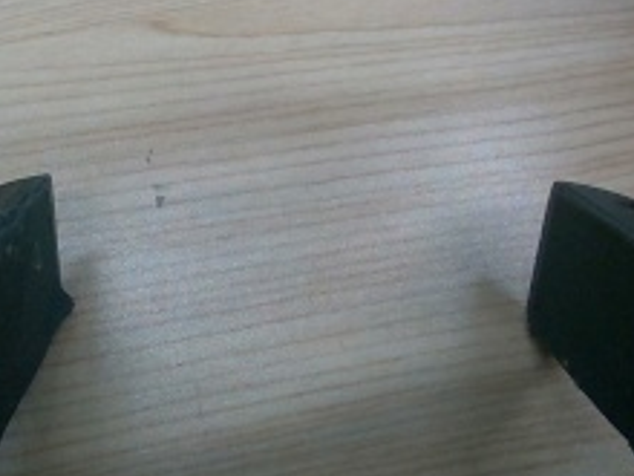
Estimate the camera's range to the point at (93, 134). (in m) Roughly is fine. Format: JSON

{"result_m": 0.11}

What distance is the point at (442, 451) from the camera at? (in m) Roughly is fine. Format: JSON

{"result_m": 0.10}

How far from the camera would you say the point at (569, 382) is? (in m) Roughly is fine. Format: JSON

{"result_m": 0.10}

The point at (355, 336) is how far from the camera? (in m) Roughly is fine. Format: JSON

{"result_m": 0.10}

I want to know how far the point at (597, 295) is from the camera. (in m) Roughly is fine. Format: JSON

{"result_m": 0.08}

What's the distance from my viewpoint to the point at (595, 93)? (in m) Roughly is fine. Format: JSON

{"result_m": 0.13}

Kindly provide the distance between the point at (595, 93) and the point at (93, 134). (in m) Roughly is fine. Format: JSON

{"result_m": 0.10}

